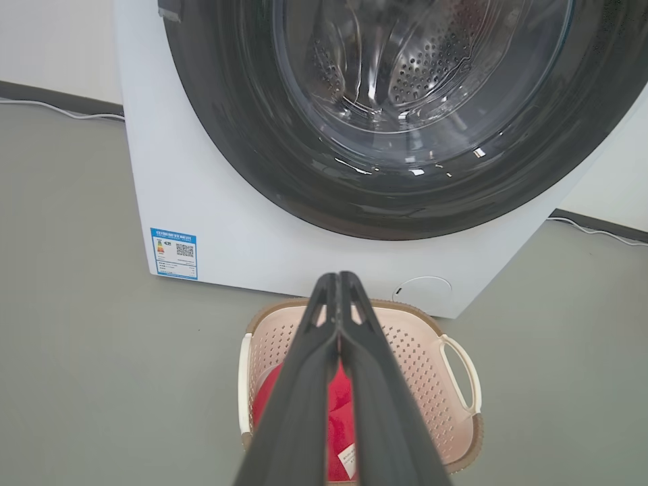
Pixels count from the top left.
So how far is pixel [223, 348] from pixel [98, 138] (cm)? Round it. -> About 67 cm.
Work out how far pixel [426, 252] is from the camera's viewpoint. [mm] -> About 531 mm.
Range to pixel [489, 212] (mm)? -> About 421 mm.
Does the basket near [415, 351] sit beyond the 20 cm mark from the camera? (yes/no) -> Yes.
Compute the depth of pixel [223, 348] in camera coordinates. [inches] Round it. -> About 21 in.
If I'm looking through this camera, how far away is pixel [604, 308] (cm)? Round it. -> About 81 cm.
